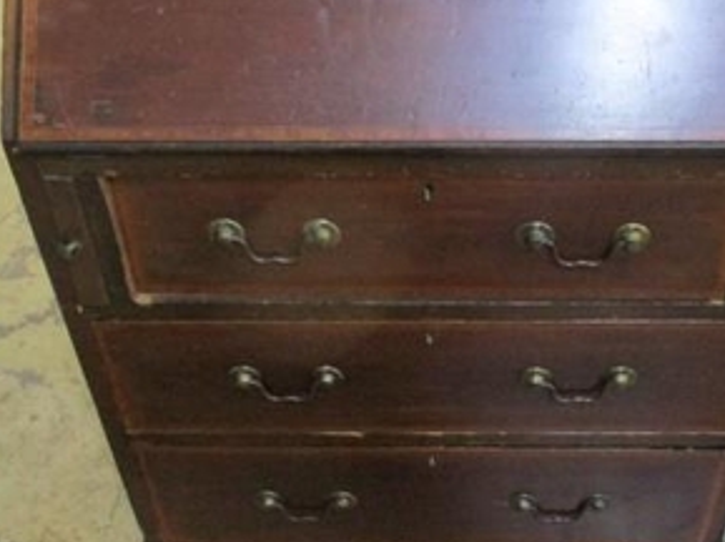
the top drawer located at (442, 234) range from camera - 4.0 feet
camera-to-mahogany bureau distance - 3.7 feet
the bottom drawer located at (435, 500) ↔ the mahogany bureau located at (427, 129) distance - 1.9 feet
